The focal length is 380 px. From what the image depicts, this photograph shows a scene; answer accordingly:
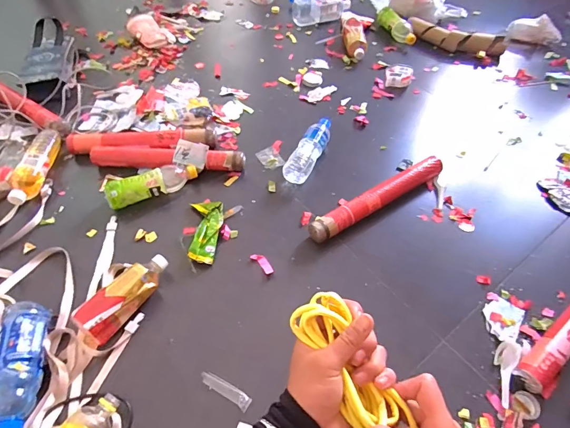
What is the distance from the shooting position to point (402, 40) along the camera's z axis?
1239 mm

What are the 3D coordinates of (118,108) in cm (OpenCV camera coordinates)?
(-46.7, -29.4, 105.0)

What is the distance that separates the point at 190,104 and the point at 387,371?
0.894 m

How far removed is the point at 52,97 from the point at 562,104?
143.1cm

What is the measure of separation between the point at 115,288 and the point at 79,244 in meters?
0.197

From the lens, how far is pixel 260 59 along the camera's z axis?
1204mm

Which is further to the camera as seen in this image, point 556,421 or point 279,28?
point 279,28

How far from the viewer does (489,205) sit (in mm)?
851

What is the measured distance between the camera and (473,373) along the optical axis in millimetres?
634

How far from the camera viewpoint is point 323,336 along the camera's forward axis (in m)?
0.322

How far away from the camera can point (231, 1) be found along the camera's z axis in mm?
1470

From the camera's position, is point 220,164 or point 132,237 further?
point 220,164

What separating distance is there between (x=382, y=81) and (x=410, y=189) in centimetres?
42.1

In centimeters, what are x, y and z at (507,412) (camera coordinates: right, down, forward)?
(35.2, 31.4, 59.4)

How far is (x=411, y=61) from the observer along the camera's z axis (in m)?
1.212

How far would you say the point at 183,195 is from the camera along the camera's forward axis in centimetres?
87.8

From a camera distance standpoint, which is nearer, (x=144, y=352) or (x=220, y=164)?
(x=144, y=352)

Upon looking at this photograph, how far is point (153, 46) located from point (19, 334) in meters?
0.985

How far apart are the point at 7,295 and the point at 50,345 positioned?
14.1 centimetres

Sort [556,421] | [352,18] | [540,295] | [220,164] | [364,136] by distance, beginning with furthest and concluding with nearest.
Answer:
[352,18] > [364,136] > [220,164] > [540,295] > [556,421]

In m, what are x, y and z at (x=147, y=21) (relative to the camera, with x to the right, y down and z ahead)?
(-0.465, -0.651, 1.272)

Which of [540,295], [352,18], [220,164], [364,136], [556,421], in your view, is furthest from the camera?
[352,18]

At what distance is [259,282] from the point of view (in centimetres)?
74.3
